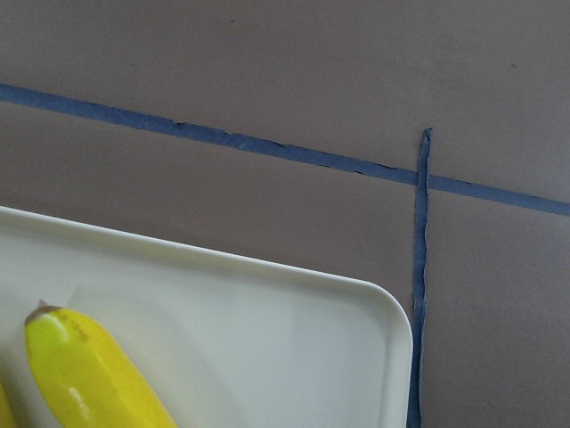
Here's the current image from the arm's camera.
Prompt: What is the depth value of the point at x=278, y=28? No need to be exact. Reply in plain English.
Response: Along the camera's viewing axis, the point at x=278, y=28 is 28cm out.

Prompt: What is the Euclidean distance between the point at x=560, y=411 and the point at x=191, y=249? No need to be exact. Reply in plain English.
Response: From the point at x=560, y=411 to the point at x=191, y=249 it is 27cm.

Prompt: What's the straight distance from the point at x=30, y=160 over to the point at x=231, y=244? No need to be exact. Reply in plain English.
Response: The estimated distance from the point at x=231, y=244 to the point at x=30, y=160 is 12cm.

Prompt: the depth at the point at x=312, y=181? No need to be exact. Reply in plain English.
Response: From where the picture was taken, the point at x=312, y=181 is about 26cm away.

